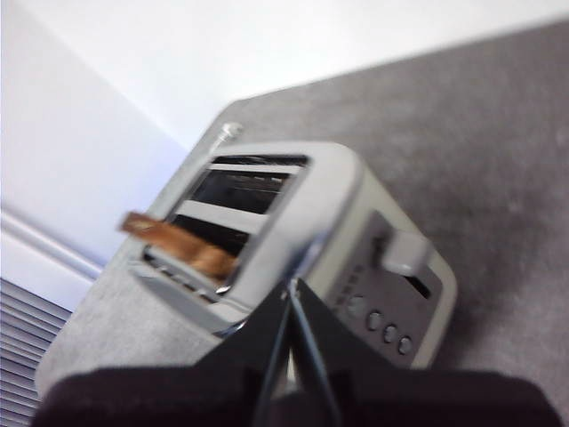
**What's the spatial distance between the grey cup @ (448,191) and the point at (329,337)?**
I can't see the grey cup here.

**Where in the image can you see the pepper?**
No pepper in view, so I can't say.

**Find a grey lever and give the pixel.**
(404,253)

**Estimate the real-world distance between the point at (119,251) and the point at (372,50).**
26.6 in.

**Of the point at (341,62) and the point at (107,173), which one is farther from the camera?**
The point at (107,173).

